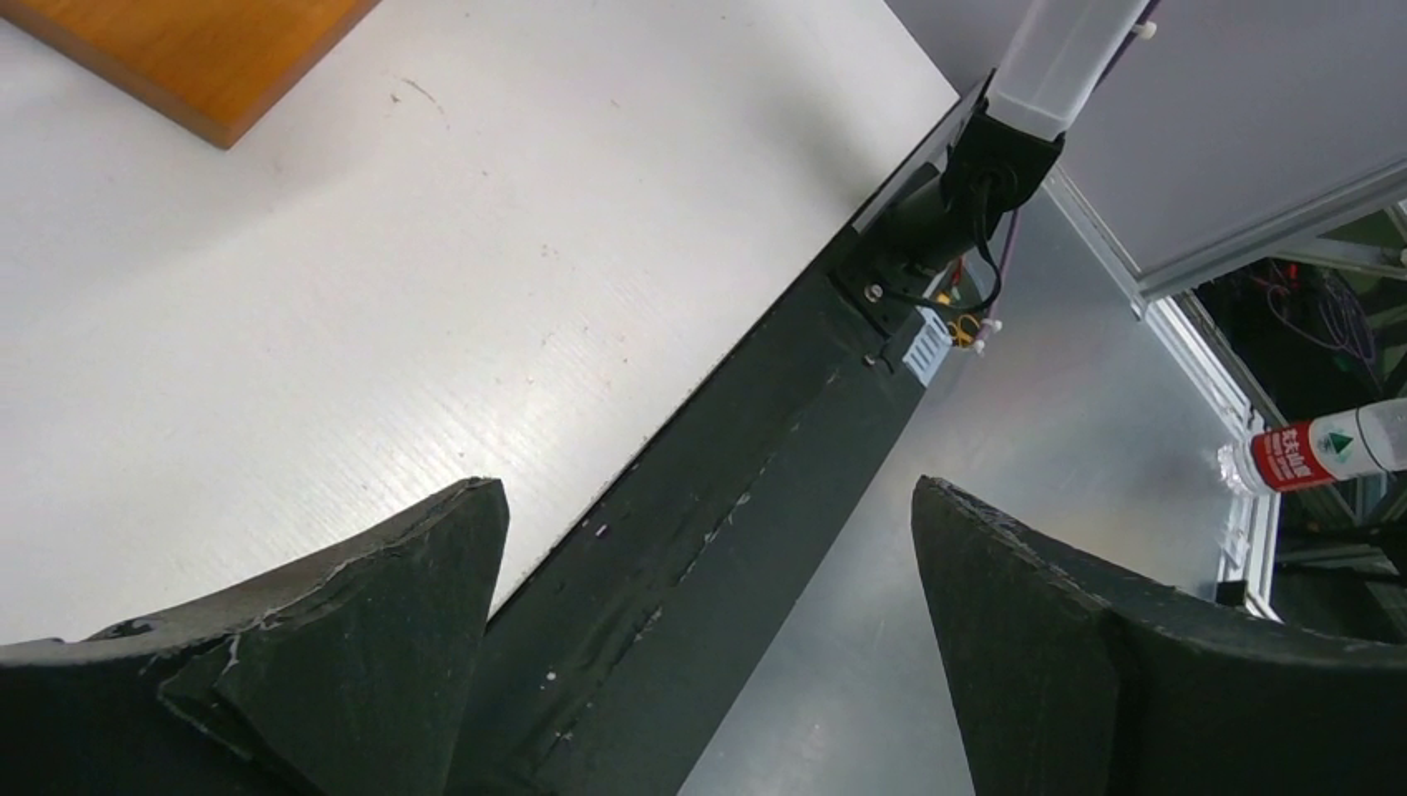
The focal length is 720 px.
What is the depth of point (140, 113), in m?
0.33
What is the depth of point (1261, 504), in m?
0.79
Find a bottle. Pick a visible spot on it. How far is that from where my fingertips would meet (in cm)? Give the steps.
Where the fingertips would meet: pixel (706, 494), depth ≈ 14.9 cm
Bottle: pixel (1346, 446), depth ≈ 67.6 cm
Ahead = object depth − fingertip depth = 67.6 − 14.9 = 52.7 cm
Right of the fingertips ≈ 60.4 cm
Down from the fingertips ≈ 2.1 cm
Distance = √(ahead² + right² + down²) = √(52.7² + 60.4² + 2.1²) = 80.2 cm
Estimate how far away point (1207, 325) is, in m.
0.89
